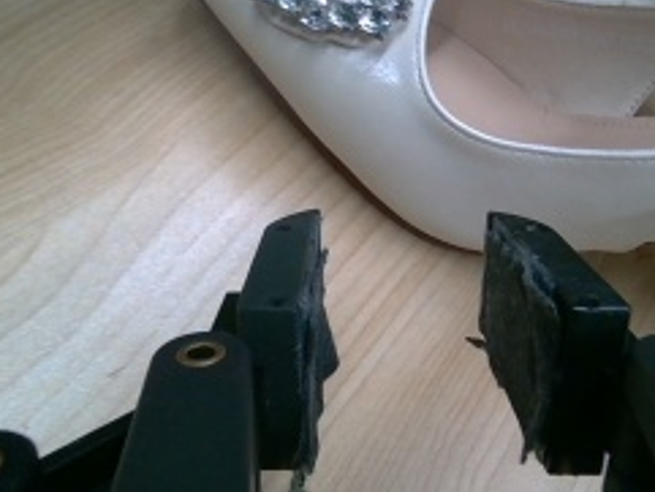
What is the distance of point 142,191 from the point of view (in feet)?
0.496

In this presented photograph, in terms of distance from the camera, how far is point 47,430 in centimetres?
12.1

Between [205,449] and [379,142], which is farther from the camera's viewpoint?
[379,142]

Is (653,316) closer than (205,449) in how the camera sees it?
No

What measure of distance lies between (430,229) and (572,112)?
6.4cm

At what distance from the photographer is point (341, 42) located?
5.87 inches

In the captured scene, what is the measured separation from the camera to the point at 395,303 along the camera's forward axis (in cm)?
16.2

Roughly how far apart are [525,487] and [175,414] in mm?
121

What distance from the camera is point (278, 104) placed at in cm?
17.9

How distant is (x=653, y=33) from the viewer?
0.162m

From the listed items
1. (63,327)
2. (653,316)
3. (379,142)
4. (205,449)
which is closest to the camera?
(205,449)

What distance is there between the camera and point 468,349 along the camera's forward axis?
0.164 meters

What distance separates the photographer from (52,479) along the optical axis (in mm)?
65

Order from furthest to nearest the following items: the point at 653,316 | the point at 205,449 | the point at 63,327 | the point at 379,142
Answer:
1. the point at 653,316
2. the point at 379,142
3. the point at 63,327
4. the point at 205,449

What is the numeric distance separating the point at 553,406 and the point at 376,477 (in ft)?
0.244

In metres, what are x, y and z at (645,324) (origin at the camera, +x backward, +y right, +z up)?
(-0.192, 0.106, -0.026)

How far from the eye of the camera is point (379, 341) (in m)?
0.156

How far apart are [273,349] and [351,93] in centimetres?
9.5

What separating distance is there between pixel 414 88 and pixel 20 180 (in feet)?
0.319

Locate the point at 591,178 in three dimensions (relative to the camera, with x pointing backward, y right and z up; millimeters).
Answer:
(-137, 62, 16)

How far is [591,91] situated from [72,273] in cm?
15.5

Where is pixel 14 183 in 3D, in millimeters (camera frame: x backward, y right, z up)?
(-141, -74, 15)

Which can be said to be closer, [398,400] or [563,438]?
[563,438]
